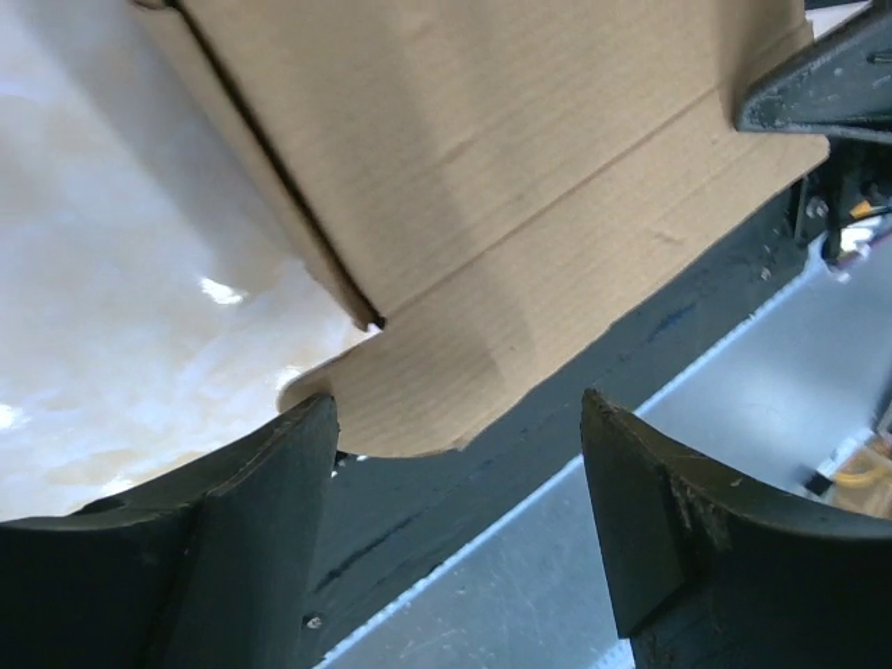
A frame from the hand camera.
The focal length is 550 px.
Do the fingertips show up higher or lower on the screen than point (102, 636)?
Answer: The fingertips are higher in the picture.
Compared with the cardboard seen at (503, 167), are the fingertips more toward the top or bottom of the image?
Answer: The fingertips are nearer the bottom of the image than the cardboard seen at (503, 167).
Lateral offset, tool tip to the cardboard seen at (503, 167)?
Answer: 12 mm right.
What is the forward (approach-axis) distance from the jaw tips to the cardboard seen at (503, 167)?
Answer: 44 mm or so.
